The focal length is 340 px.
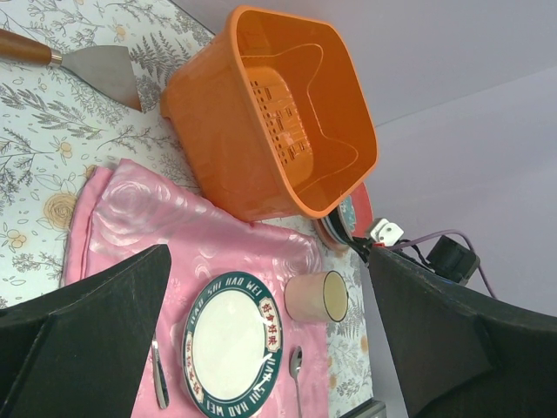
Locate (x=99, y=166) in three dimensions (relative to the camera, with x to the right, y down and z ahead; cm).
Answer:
(-19.5, -5.1, 38.4)

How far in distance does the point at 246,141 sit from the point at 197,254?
179 mm

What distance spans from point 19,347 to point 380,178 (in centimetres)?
97.4

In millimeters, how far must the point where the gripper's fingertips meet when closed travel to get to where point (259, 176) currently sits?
261

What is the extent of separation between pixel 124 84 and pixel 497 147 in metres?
0.81

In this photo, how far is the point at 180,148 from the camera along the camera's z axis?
0.49m

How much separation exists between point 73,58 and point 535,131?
2.951 feet

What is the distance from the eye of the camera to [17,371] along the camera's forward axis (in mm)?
62

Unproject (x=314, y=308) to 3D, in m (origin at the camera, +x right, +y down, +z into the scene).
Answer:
(0.072, 0.162, 0.575)

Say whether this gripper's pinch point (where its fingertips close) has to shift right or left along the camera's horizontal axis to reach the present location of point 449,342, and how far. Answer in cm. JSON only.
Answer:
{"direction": "right", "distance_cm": 4.4}

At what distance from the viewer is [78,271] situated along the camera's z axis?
345 mm

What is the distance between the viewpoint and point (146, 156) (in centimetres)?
44.7

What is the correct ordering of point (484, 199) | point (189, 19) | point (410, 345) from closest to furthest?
point (410, 345) → point (189, 19) → point (484, 199)

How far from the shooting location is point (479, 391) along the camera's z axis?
7.1 cm

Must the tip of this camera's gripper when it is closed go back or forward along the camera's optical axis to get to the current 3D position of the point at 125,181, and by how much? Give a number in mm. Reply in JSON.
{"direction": "forward", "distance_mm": 235}

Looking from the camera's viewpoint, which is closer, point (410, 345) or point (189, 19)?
point (410, 345)

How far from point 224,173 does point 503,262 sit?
668 mm

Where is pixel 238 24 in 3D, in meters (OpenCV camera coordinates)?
(-0.041, -0.234, 0.423)

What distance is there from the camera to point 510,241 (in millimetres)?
744

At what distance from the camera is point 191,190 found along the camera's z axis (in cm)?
49.2

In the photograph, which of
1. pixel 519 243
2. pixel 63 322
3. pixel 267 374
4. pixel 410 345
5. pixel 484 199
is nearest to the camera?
pixel 63 322

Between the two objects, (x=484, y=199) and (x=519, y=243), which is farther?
(x=484, y=199)

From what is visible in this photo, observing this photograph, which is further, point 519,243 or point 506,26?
point 519,243

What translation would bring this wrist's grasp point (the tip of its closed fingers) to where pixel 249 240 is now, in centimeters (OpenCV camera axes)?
(-3.3, 2.6, 37.6)

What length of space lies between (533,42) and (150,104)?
0.77 meters

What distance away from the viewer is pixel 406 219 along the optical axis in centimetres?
89.5

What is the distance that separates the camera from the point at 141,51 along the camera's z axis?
18.64 inches
